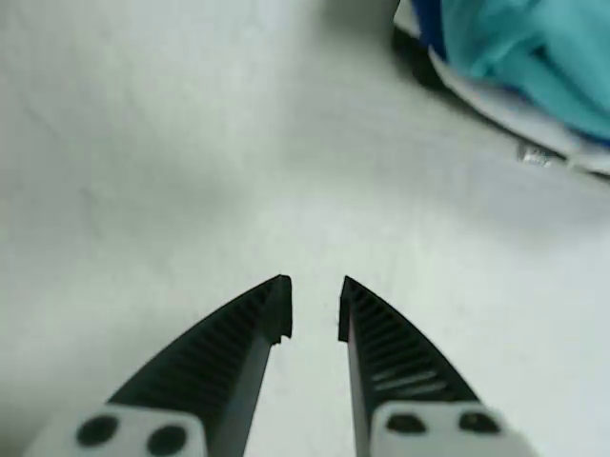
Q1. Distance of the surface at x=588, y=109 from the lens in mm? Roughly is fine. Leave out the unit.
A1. 128

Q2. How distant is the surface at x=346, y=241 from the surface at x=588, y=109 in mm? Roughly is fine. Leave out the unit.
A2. 98

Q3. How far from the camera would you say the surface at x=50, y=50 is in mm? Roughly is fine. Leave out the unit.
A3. 170

